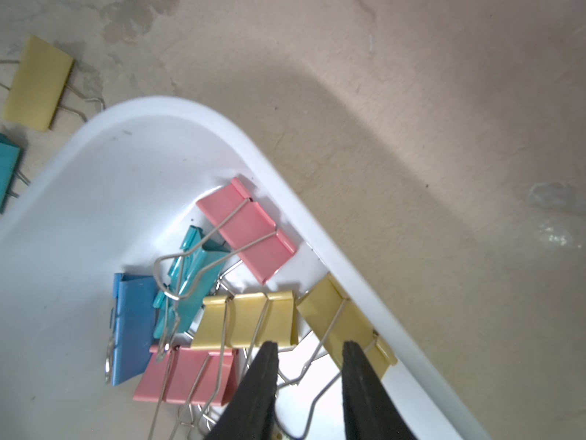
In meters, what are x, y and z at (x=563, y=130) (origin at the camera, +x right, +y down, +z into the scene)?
(0.130, -0.040, 0.110)

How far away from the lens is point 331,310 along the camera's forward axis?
0.392ft

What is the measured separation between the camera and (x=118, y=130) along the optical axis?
91mm

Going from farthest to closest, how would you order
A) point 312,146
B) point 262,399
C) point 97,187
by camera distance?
1. point 312,146
2. point 97,187
3. point 262,399

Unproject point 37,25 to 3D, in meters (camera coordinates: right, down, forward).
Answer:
(-0.178, -0.127, 0.184)

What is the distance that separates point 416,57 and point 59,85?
22.3cm

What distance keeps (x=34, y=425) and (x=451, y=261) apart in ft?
0.69

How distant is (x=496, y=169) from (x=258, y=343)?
0.469 ft

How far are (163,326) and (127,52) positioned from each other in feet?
0.53

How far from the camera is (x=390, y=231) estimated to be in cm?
12.8

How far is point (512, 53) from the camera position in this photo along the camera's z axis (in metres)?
0.11

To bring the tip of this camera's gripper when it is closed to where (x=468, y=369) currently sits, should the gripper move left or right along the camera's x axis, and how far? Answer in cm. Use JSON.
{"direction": "right", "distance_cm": 8.2}

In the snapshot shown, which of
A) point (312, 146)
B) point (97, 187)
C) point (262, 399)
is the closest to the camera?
point (262, 399)

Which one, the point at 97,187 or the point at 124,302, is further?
the point at 124,302

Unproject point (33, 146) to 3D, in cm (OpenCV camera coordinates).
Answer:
(-18.0, -4.8, 18.4)

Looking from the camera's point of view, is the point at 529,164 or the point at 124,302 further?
the point at 124,302

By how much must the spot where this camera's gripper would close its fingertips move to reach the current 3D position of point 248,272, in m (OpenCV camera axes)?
(-0.032, -0.022, 0.049)

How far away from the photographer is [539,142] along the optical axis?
0.367ft

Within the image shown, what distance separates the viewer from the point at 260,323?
0.13 metres

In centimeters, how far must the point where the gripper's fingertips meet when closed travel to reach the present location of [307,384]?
5.7

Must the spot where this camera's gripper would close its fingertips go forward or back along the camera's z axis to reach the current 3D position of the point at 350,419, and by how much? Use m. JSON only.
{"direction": "back", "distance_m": 0.024}

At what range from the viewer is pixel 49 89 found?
0.17 metres

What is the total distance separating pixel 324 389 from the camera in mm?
137

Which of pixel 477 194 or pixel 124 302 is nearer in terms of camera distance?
pixel 477 194

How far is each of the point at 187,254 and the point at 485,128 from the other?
0.17 meters

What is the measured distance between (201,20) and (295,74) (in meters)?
0.07

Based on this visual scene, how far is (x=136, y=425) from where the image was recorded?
14.5 centimetres
